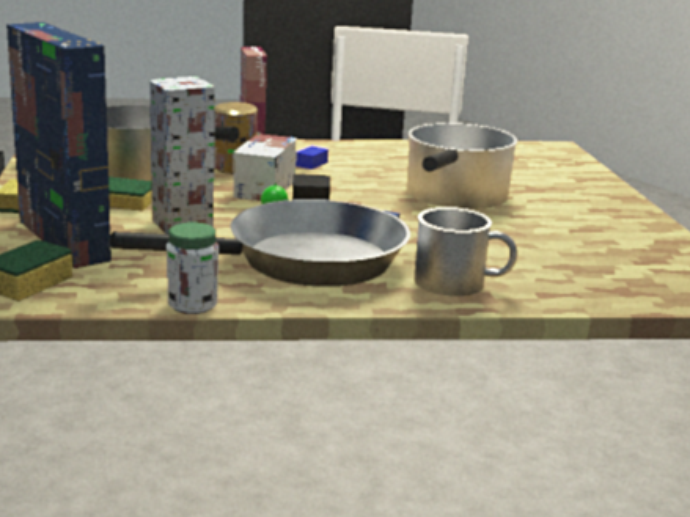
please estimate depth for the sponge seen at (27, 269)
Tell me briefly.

About 118 cm from the camera.

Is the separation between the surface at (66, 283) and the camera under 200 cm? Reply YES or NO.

YES

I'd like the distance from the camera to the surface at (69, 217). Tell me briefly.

Maybe 127 cm.

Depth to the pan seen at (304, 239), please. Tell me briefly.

About 142 cm.

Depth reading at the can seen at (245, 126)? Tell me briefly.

It's roughly 168 cm from the lens.

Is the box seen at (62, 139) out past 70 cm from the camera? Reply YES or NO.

YES

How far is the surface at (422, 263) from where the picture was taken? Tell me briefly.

Somewhere near 128 cm.

